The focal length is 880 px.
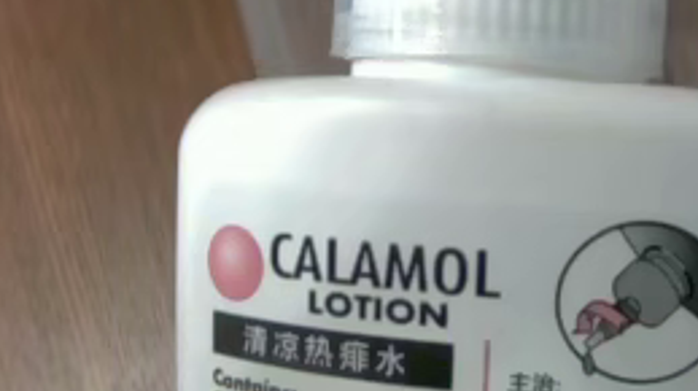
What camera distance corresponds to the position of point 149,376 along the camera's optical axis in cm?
27.3

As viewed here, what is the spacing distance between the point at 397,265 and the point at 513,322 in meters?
0.010

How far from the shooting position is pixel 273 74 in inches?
9.32

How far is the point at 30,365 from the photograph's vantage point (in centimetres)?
28.7

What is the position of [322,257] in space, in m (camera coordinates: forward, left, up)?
(0.073, 0.002, -0.005)

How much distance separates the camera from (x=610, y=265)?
0.067 meters

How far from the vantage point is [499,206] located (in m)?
0.068

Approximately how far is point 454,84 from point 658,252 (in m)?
0.021

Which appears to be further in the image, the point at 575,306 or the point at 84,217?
the point at 84,217

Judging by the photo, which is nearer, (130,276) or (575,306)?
(575,306)

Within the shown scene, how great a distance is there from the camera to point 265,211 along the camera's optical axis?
0.075m

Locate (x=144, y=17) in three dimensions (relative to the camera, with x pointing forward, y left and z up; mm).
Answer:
(246, 55, 49)

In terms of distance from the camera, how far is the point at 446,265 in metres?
0.070

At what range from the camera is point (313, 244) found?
0.073 metres

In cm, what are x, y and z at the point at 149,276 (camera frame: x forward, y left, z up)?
(26.5, 5.8, -2.4)

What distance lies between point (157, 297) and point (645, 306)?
0.706ft

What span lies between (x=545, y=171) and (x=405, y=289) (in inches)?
0.58

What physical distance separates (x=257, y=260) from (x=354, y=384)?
13 mm

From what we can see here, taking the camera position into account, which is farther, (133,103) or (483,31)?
(133,103)

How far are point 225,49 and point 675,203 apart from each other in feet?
0.615

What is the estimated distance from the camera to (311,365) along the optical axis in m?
0.074
